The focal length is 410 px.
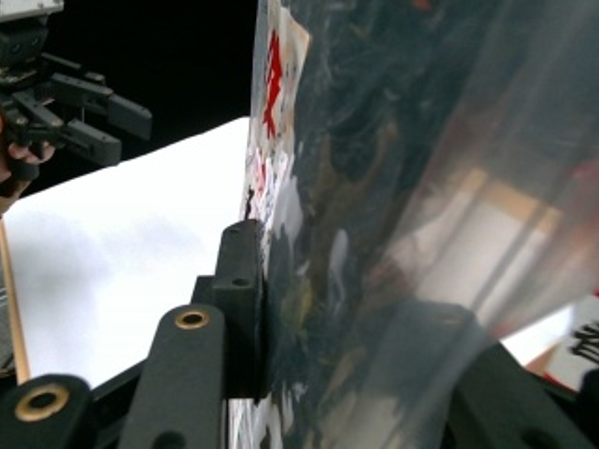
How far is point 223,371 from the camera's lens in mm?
61

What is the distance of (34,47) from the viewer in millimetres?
302

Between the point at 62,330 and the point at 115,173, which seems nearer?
the point at 62,330

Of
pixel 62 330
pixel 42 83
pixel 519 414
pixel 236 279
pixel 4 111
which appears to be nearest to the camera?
pixel 519 414

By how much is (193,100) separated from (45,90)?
838 millimetres

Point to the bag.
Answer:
(429, 188)

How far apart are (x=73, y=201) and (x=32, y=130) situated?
0.959ft

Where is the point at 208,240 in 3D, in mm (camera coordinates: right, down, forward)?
(-107, 19, 469)

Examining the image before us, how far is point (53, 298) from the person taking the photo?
410 mm

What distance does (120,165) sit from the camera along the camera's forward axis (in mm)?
600

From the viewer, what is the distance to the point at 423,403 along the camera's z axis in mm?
62

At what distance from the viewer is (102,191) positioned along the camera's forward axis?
552 millimetres

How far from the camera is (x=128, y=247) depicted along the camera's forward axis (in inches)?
18.26

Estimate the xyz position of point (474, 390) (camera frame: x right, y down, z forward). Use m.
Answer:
(0.025, 0.024, 0.060)

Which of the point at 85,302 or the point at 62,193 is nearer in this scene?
the point at 85,302

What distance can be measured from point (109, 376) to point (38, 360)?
0.079 m

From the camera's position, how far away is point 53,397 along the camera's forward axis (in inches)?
2.28

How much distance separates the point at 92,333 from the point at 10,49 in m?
0.254
